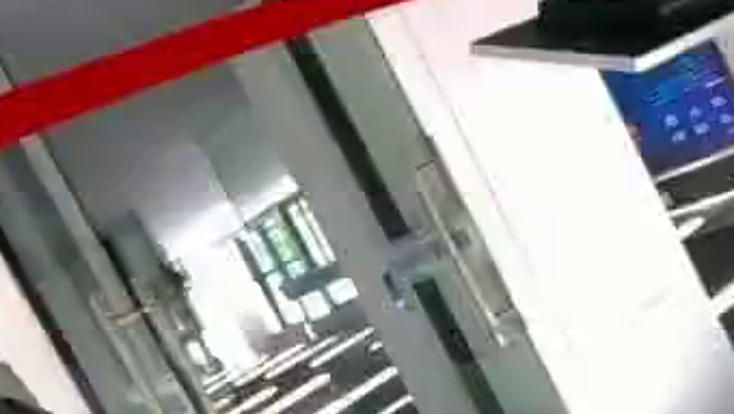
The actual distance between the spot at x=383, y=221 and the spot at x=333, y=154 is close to 0.3 meters.
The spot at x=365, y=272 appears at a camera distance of 3.9 meters.
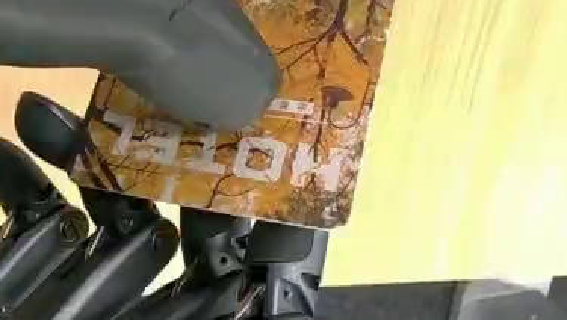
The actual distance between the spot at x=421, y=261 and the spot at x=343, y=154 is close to 0.2 meters.
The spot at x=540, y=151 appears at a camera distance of 0.3 meters.
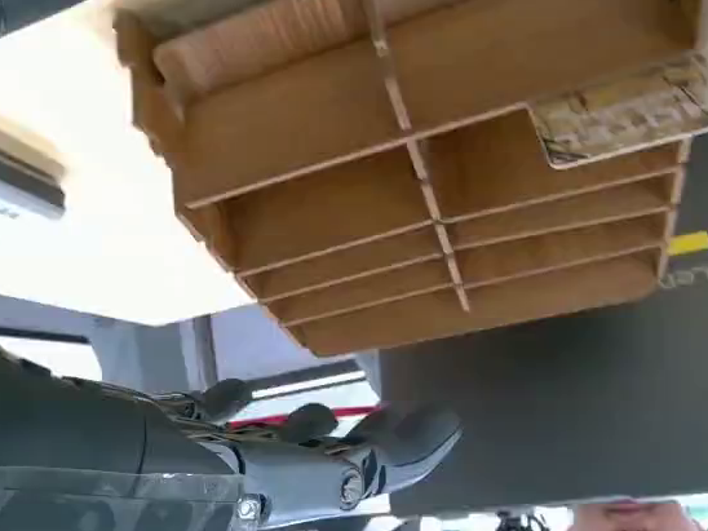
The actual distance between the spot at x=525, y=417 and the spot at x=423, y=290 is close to 0.1 meters.
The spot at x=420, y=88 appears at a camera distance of 0.2 meters.
